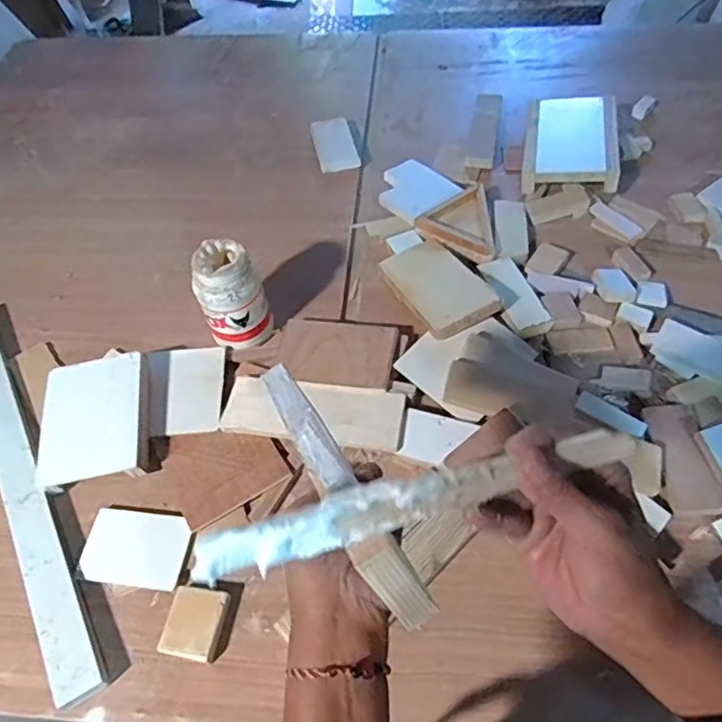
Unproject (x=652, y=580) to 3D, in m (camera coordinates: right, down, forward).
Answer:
(0.135, 0.101, 0.277)

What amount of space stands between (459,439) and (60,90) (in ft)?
3.605

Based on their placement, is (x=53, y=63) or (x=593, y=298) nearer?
(x=593, y=298)

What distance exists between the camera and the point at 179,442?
0.692m

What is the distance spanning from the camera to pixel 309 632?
0.302 meters

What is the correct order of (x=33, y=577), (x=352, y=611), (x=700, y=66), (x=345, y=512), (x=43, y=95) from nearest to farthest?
1. (x=345, y=512)
2. (x=352, y=611)
3. (x=33, y=577)
4. (x=700, y=66)
5. (x=43, y=95)

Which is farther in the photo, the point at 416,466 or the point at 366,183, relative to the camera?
the point at 366,183

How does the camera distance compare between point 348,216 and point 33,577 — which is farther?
point 348,216

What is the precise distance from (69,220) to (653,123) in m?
0.963

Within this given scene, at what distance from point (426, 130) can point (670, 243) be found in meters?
0.436

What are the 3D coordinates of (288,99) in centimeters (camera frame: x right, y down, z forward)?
(-13.3, -48.2, 110.1)

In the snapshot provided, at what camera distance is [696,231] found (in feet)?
2.757

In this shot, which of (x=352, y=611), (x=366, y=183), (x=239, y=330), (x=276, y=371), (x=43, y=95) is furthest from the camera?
(x=43, y=95)

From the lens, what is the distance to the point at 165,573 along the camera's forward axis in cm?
60.4

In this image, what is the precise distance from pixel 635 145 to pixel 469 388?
0.562 meters

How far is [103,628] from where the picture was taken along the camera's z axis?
58.5 cm

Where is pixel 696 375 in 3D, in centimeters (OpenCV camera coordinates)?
(38.4, 1.7, 68.5)

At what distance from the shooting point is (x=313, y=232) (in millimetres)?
878

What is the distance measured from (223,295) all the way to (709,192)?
0.700m

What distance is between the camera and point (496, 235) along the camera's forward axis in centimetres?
82.1

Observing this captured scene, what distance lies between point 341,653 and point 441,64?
114.2 cm

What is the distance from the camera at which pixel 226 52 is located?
1.241 meters

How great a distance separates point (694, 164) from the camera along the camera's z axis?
3.107 feet
